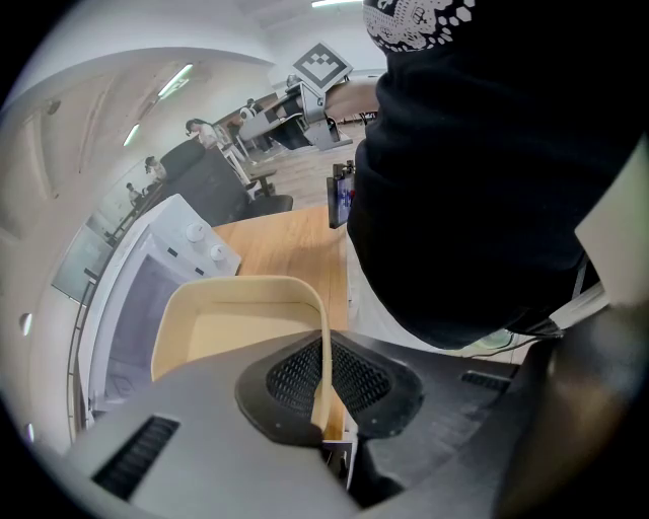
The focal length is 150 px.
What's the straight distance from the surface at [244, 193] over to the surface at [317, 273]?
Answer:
1.31 m.
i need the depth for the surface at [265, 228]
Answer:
0.50 m.
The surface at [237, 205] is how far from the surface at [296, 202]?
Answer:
0.84 m.
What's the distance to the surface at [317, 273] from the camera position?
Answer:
0.36 m.
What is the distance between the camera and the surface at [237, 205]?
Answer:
1.21 m.
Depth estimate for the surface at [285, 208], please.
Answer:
1.06 m.
